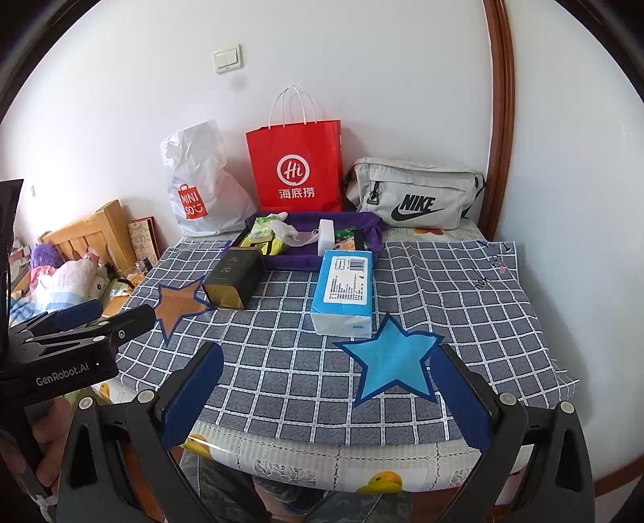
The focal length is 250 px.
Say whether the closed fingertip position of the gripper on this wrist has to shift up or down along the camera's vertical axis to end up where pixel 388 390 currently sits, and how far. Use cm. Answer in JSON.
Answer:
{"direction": "down", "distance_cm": 11.8}

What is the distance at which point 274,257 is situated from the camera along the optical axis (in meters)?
0.504

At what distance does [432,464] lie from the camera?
0.695ft

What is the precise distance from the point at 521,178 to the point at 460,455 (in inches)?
27.32

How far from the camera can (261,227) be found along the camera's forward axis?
0.551 m

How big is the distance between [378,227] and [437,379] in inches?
19.69

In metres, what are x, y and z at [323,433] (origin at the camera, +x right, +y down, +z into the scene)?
(-0.005, 0.196, 0.257)

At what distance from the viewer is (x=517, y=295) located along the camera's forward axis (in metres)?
0.396

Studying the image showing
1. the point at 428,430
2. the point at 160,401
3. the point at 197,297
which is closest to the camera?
the point at 160,401

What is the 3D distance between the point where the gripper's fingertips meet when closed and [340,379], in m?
0.221

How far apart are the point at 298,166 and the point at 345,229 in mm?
201

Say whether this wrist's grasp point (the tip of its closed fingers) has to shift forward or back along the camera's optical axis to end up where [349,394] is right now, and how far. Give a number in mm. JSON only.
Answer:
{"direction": "forward", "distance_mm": 173}

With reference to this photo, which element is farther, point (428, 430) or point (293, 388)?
point (293, 388)

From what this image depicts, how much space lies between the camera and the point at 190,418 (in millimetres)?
71

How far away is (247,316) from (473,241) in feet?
1.826

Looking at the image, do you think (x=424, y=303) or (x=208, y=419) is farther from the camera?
(x=424, y=303)

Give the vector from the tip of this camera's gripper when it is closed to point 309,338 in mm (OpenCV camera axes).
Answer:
(-29, 65, 250)

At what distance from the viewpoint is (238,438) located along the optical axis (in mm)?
255

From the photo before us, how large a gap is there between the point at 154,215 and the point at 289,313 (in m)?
0.829

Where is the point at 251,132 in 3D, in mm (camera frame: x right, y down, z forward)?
(-192, -358, 536)

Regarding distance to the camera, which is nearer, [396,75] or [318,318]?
[318,318]

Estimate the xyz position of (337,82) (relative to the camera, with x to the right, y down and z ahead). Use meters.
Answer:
(0.029, -0.526, 0.534)

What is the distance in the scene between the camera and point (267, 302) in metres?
0.448

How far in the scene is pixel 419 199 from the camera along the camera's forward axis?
578mm

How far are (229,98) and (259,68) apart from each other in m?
0.129

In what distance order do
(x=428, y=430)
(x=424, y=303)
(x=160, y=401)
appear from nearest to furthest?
(x=160, y=401), (x=428, y=430), (x=424, y=303)

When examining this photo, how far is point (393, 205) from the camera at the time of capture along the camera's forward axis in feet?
1.962
